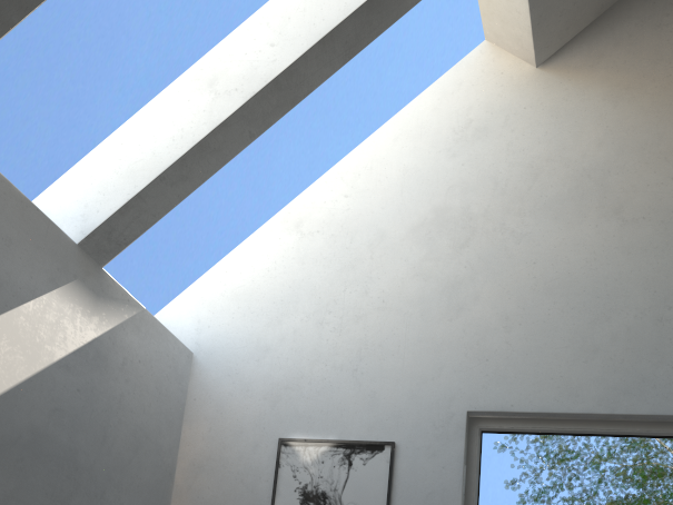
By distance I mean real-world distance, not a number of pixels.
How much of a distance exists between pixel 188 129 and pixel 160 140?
0.10m

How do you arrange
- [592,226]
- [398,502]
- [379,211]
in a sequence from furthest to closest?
1. [379,211]
2. [592,226]
3. [398,502]

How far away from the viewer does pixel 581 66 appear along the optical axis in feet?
13.9

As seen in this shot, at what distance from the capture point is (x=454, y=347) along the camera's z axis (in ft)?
12.5

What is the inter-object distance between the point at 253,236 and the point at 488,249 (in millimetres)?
1023

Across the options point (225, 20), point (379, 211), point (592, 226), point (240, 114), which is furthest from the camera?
point (225, 20)

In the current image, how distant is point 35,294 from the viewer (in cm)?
299

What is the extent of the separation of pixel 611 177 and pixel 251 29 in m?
1.53

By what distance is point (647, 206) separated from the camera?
12.7 feet

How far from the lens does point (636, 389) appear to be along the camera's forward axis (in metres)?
3.56

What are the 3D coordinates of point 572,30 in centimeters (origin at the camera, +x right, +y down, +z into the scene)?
(98, -90, 428)

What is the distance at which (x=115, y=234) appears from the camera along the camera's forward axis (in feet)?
11.0

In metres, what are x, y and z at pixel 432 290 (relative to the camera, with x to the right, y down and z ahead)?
(0.38, 0.16, 3.95)

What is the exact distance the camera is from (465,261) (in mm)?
3974

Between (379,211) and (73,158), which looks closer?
(379,211)

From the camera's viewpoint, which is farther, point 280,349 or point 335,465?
point 280,349

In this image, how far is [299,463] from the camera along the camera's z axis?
3748 millimetres

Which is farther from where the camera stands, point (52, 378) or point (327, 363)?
point (327, 363)

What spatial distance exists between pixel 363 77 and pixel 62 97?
11.7ft

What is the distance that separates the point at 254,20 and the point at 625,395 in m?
1.86

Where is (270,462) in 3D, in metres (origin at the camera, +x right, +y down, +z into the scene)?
(-0.26, 0.83, 3.79)

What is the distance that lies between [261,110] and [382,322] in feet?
3.36

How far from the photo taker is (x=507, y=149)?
416cm
